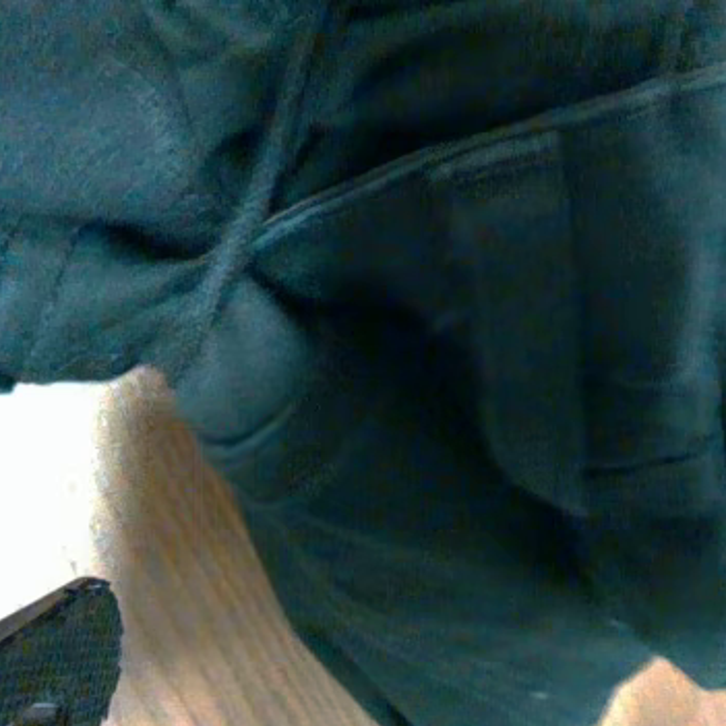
The horizontal offset in the image from the tool tip to the dark garment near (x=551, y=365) is 2.0 centimeters to the right.
